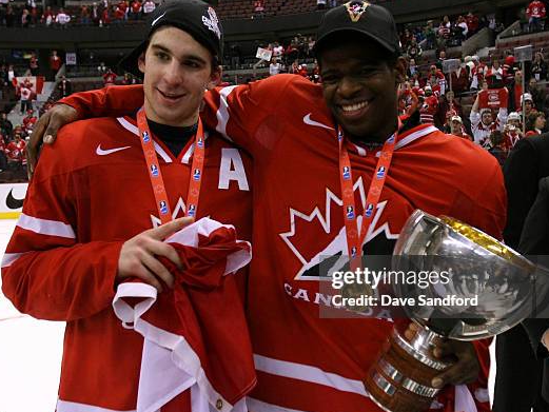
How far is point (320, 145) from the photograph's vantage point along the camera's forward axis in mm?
1406

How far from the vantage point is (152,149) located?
1.44 metres

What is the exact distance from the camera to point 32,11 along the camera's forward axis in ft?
78.0

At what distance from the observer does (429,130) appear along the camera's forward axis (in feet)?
4.65

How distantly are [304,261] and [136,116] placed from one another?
56cm

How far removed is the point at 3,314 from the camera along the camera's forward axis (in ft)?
15.4

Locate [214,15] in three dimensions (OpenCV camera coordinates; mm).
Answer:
(-146, -462, 1512)

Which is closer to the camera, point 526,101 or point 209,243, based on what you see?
point 209,243

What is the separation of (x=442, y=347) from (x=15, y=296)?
869 mm

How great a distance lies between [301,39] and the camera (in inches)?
814

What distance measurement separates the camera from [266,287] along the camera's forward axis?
1.40 metres

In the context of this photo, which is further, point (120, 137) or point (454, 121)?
point (454, 121)

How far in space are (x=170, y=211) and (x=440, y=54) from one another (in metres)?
16.3

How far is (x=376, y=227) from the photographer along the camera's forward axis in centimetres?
131

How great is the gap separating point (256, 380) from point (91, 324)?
0.39 metres

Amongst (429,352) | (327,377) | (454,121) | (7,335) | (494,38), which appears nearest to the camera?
(429,352)

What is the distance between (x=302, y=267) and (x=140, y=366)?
41 centimetres

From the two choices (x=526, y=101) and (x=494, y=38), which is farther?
(x=494, y=38)

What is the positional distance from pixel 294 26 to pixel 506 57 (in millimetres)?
11346

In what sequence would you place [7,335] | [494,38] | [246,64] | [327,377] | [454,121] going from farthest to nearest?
[246,64] → [494,38] → [454,121] → [7,335] → [327,377]

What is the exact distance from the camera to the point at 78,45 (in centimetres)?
2501

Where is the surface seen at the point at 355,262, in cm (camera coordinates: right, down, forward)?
(17, 12, 131)

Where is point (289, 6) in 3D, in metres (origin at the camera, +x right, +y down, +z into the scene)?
(0.56, -7.63, 23.99)
